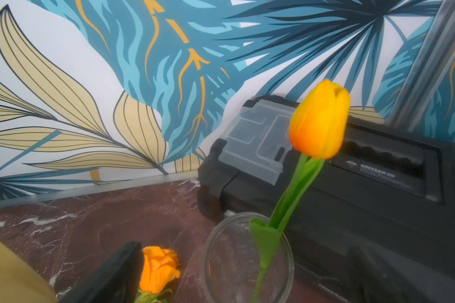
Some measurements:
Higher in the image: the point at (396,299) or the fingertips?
In the image, the fingertips appear higher than the point at (396,299).

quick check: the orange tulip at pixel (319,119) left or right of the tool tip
Going by the photo, right.

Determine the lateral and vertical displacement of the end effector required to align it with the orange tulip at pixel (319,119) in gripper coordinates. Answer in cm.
The sideways and vertical offset from the gripper's axis to the orange tulip at pixel (319,119) is 4.3 centimeters to the right and 3.7 centimeters up.

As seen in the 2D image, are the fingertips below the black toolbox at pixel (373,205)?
Yes.

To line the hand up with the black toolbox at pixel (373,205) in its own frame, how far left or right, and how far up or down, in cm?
The gripper should go 13.3 centimeters to the right and 7.7 centimeters down.

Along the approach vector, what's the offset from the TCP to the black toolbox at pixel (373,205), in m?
Close to 0.104 meters.

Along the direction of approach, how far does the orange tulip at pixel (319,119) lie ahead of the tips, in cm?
About 5.1 centimeters, forward only.

